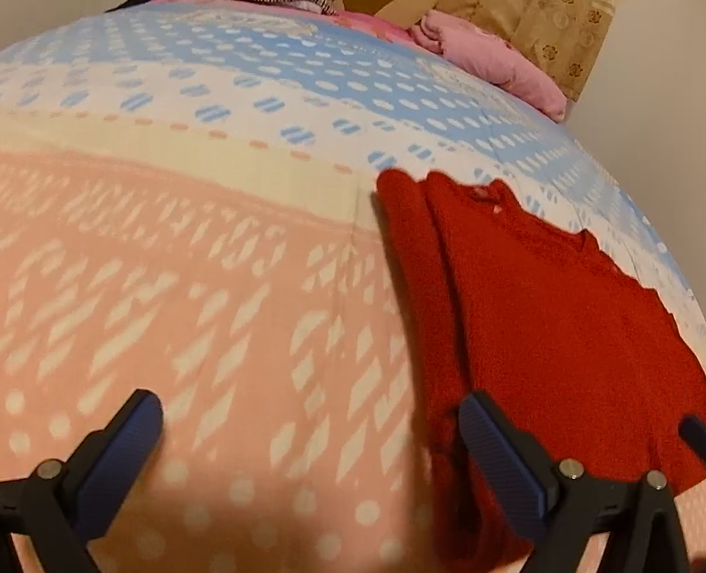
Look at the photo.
the point at (439, 290) depth estimate: 163 mm
deeper object, the point at (500, 100) vs the point at (442, 192): the point at (500, 100)
3D dist the point at (500, 100) to the point at (439, 290): 866 mm
3D dist the point at (367, 563) to the point at (215, 435): 71 mm
deeper of the point at (215, 435) and the point at (166, 497): the point at (215, 435)
the point at (64, 417) distance from viewpoint: 91 mm
the point at (367, 563) depth estimate: 96 mm
estimated 3D distance, the point at (166, 497) to the point at (442, 192): 221 mm
